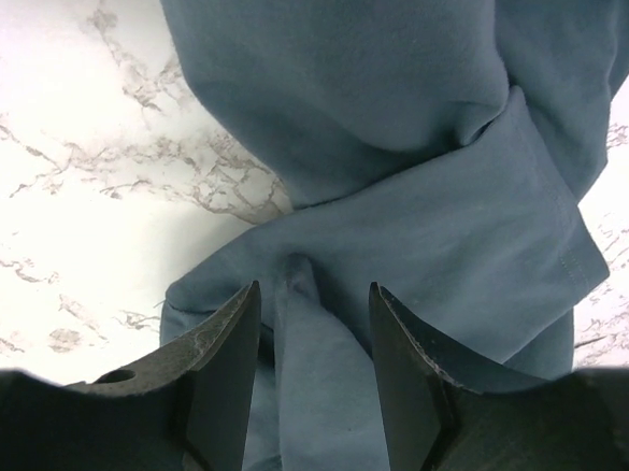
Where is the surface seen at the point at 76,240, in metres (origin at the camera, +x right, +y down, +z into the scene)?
(-0.098, 0.002, 0.174)

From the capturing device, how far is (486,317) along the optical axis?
0.659ft

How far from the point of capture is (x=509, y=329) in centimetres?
20.3

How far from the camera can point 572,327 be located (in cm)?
23.5

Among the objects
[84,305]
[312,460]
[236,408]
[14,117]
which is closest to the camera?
[236,408]

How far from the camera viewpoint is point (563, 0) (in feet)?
0.607

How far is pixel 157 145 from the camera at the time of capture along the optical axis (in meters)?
0.170

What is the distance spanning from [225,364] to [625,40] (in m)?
0.228

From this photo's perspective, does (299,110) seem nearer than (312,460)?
Yes

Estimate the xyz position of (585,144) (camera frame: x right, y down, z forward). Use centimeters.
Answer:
(13.0, -4.4, 19.8)

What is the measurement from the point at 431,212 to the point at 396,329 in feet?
0.262

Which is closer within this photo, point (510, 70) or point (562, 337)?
point (510, 70)

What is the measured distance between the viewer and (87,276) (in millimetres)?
180

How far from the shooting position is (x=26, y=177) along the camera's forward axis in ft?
0.525

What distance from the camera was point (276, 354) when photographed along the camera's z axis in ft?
0.621

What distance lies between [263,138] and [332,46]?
4.6cm

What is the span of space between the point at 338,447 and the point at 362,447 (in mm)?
14

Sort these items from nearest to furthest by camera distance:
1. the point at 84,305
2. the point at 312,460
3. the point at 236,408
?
the point at 236,408 → the point at 84,305 → the point at 312,460

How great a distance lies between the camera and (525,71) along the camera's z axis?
0.184 meters

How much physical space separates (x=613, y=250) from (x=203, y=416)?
303 mm

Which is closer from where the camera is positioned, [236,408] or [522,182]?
[236,408]

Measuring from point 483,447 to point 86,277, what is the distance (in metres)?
0.175

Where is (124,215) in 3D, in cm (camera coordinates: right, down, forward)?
(-8.0, -0.8, 17.6)
